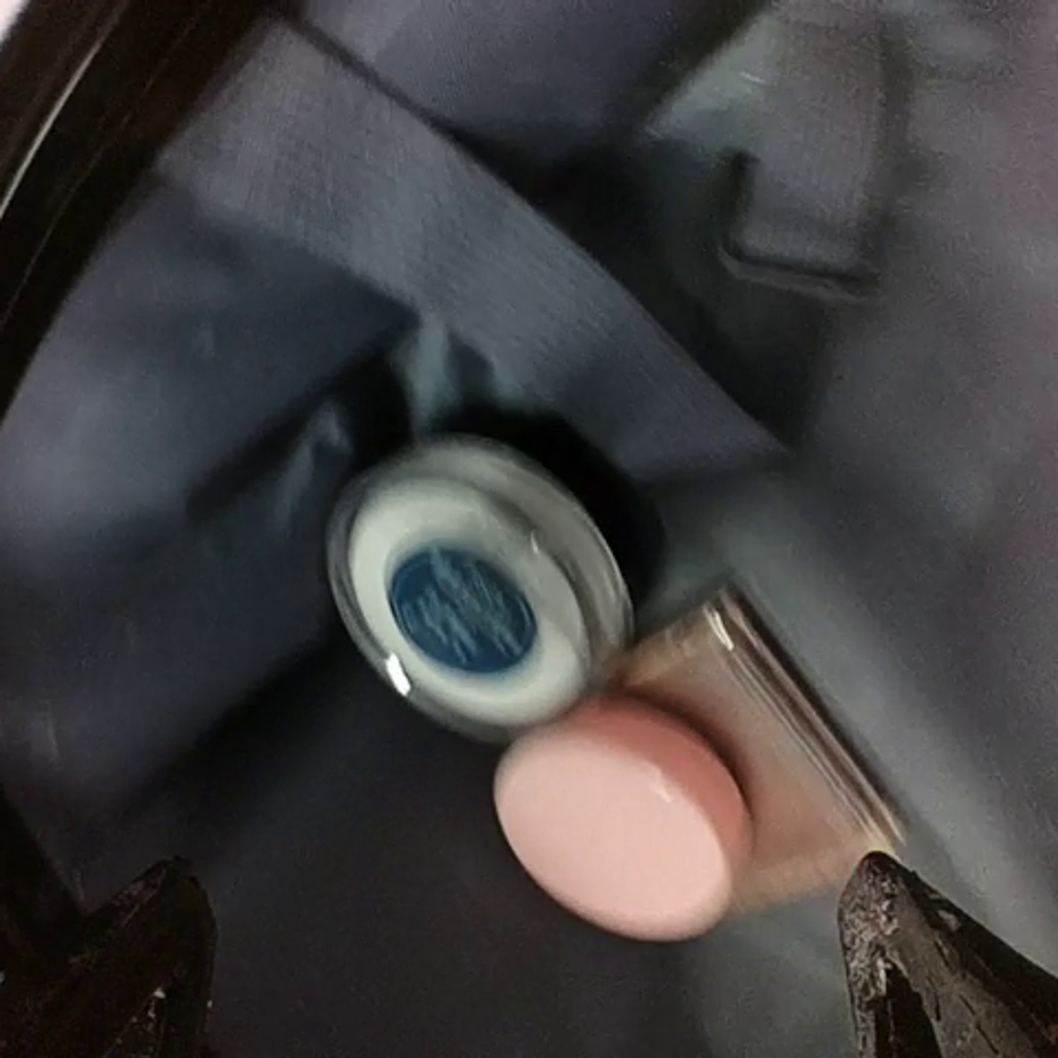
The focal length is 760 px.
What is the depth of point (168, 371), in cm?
10.6
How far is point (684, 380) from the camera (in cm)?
12.1
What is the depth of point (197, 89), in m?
0.08
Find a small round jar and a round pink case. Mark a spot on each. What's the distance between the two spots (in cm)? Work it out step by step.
Small round jar: at (474, 585), depth ≈ 14.5 cm
Round pink case: at (622, 818), depth ≈ 14.6 cm
Gap in the image plane ≈ 5.6 cm
Depth gap = 14.6 - 14.5 = 0.1 cm
Distance = √(gap in the image plane² + depth gap²) = √(5.6² + 0.1²) = 5.6 cm
